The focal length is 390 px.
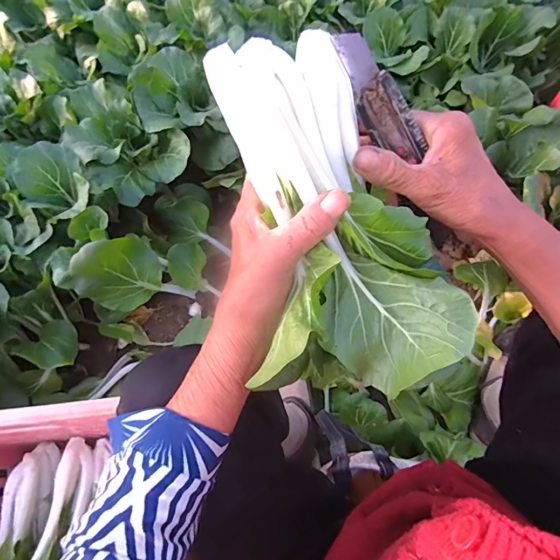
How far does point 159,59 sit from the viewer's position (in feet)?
2.35

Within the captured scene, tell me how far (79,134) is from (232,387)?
2.091ft

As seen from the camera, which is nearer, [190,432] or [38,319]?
[190,432]

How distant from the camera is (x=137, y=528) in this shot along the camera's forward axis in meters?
0.23

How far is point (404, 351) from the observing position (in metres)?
0.24

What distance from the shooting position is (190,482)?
0.25 metres

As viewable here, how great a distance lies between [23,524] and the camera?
20.91 inches

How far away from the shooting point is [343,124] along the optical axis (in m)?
0.27

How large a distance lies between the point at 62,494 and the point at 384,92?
1.989ft

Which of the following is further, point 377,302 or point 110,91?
point 110,91

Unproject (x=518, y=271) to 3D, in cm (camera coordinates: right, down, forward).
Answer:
(16.6, -0.6, 26.9)

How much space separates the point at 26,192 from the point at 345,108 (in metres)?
0.60

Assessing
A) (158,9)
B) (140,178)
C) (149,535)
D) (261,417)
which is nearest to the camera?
(149,535)

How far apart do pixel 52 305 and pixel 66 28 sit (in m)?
0.63

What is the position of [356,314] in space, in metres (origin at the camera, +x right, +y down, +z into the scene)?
(0.049, 0.022, 0.244)

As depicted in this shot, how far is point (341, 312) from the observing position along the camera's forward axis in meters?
0.24

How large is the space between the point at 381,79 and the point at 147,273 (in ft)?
1.71

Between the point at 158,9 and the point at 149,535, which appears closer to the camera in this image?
the point at 149,535

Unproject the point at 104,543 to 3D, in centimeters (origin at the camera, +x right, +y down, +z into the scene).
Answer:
(-10.4, 15.6, 22.9)

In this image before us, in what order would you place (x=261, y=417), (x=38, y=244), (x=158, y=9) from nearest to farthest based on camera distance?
(x=261, y=417) < (x=38, y=244) < (x=158, y=9)

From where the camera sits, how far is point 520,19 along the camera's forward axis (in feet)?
2.38

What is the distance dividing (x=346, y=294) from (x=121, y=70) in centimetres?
77.9

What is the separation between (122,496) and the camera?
0.24 m
